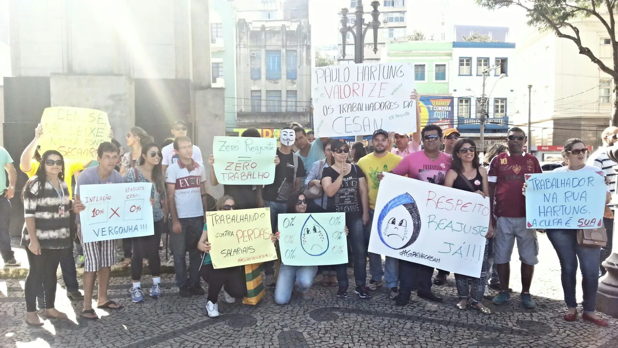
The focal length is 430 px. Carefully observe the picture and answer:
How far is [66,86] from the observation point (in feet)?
25.8

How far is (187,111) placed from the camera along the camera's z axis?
8.60m

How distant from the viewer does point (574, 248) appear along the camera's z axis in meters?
4.35

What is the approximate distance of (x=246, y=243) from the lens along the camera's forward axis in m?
4.79

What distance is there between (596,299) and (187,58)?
8.06 meters

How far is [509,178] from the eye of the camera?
4625 mm

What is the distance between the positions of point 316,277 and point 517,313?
2.51m

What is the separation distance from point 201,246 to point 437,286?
2988 mm

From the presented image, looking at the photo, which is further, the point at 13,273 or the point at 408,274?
the point at 13,273

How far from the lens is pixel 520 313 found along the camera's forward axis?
179 inches

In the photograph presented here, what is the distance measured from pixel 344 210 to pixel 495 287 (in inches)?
85.3

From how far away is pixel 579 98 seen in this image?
109ft

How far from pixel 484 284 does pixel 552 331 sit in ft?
2.51

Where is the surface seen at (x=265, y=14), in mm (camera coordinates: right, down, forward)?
(-4469, -16495, 45062)

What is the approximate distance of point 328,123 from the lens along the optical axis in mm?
5652

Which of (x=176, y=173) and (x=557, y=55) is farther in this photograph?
(x=557, y=55)

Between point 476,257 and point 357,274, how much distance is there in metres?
1.32

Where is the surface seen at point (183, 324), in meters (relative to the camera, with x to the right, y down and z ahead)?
(-1.25, 1.49, 4.32)

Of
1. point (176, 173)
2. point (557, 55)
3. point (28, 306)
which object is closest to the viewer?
point (28, 306)

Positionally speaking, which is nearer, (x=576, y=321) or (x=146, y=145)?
(x=576, y=321)

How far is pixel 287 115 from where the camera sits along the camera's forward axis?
3622 cm

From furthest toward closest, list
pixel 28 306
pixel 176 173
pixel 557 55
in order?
pixel 557 55, pixel 176 173, pixel 28 306

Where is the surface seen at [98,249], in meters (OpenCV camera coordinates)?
(-2.19, 0.78, 4.51)
